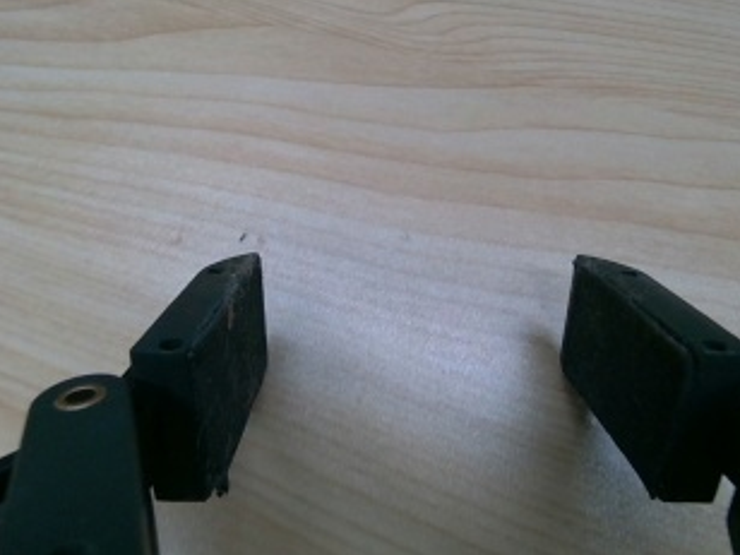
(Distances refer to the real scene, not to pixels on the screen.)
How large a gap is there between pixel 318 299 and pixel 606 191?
7.5cm

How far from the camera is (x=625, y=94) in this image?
0.142m

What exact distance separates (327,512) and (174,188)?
82 mm

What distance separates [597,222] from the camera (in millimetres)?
122

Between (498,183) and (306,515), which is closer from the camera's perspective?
(306,515)

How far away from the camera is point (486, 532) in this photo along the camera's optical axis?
0.091m

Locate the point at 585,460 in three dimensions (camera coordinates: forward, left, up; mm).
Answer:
(96, -40, -34)

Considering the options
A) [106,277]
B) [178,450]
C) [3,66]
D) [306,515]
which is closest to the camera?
[178,450]

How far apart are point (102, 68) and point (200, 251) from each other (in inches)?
2.80

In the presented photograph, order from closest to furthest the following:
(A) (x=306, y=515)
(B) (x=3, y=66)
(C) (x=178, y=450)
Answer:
(C) (x=178, y=450), (A) (x=306, y=515), (B) (x=3, y=66)

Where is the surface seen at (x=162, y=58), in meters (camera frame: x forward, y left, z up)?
(0.149, 0.059, 0.063)

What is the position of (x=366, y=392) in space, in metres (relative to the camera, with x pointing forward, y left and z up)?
(0.103, 0.001, -0.023)

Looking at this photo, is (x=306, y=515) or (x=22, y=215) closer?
(x=306, y=515)

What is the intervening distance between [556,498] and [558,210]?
0.064 meters

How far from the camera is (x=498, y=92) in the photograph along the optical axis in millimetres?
142

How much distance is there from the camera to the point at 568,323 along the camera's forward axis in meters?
0.092

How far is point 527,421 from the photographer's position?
10.0 cm

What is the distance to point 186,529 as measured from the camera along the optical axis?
0.091 meters

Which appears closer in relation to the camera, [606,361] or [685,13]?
[606,361]

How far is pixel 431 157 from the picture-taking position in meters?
0.131

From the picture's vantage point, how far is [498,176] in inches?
5.05

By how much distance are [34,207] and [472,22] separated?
0.131 meters

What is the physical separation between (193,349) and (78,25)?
0.143 m
